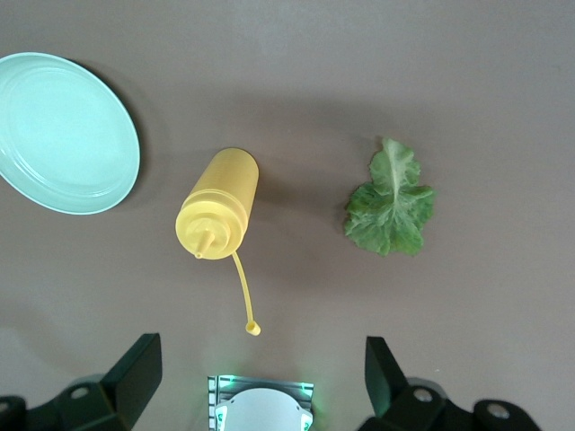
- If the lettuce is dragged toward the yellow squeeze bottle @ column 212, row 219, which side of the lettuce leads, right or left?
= left
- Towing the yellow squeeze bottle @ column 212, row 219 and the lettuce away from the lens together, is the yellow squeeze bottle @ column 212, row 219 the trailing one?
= yes
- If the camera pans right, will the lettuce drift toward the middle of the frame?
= yes
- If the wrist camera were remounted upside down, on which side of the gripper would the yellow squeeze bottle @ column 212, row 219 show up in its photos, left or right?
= right
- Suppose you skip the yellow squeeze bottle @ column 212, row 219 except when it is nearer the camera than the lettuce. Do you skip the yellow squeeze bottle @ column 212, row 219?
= no
